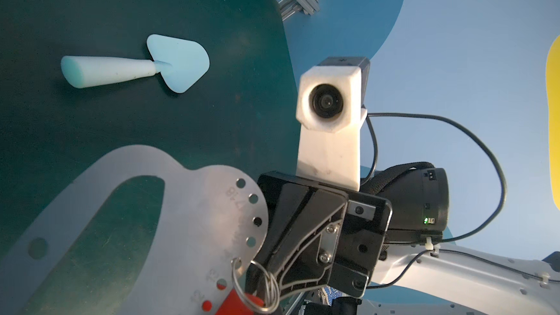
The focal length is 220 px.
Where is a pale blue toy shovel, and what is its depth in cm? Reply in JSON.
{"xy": [179, 60], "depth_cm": 31.2}
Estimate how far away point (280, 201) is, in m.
0.143
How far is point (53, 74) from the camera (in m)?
0.210
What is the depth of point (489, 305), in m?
0.237
